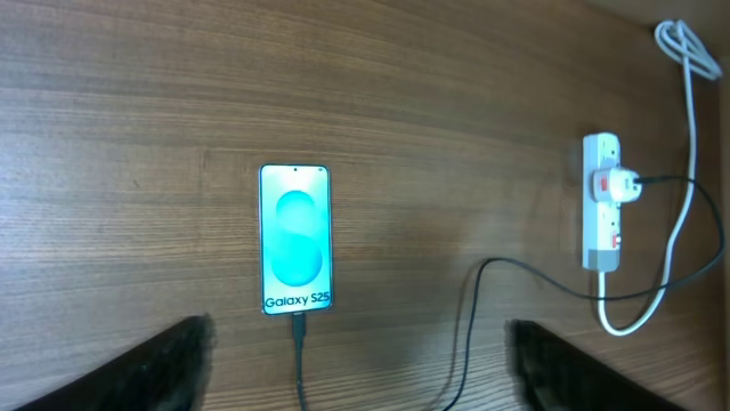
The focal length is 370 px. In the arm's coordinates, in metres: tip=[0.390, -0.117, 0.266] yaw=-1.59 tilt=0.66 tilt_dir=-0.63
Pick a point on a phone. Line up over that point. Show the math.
Phone: pixel (294, 216)
Going straight down, the gripper lands at: (243, 259)
Error right in the picture ≈ 0.047 m
Error up in the picture ≈ 0.042 m
Picture right, in the arm's axes = (cos(yaw), sin(yaw)) = (cos(-1.59), sin(-1.59)) = (-0.019, -1.000)
Picture up, in the arm's axes = (-sin(yaw), cos(yaw)) = (1.000, -0.019)
Move = error right * picture right + error up * picture up = 0.047 * (-0.019, -1.000) + 0.042 * (1.000, -0.019) = (0.041, -0.048) m
Goal = tip + move = (0.390, -0.117) + (0.041, -0.048) = (0.431, -0.165) m
Distance to move = sqrt(0.041^2 + (-0.048)^2) = 0.063 m
Already lined up (within 0.02 m)? 0.063 >= 0.02, so no
